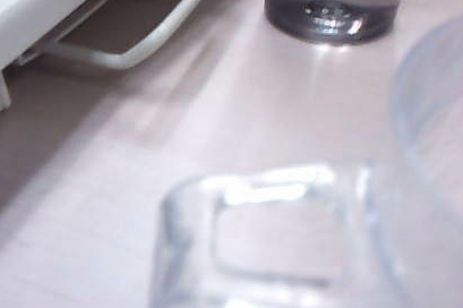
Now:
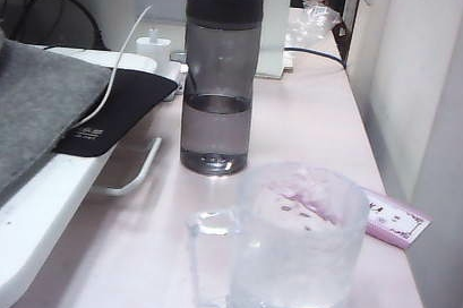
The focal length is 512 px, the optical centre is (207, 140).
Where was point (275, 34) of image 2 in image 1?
out of view
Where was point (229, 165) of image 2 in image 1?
[356, 26]
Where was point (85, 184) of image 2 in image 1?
[8, 36]
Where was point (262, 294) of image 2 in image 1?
out of view
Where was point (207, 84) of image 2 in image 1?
out of view
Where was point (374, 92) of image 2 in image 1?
out of view
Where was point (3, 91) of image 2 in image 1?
out of view
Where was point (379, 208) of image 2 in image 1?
out of view
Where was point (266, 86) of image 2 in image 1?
out of view
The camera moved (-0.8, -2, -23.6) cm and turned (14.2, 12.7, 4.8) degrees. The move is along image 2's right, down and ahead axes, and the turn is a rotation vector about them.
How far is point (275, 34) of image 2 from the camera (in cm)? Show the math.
Same point in image 1: out of view, so can't triangulate
Depth ≈ 75.9 cm
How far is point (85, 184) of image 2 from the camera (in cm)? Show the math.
Same point in image 1: (8, 36)
Lens distortion: small
With the camera's turn undone = (8, 36) rotated by (-14.2, -12.7, -4.8) degrees = (-137, 184)
Parallax in x = -137 - 85 = -222 px
Pixels from centre = -137 - 207 = -344 px
Depth = (focal length * move right - pixels from centre * move ahead) / parallax = (512 * (-0.8) - (-344) * (-23.6)) / (-222) = (-409.6 - 8118.4) / (-222) = -8528 / (-222) = 38.4 cm
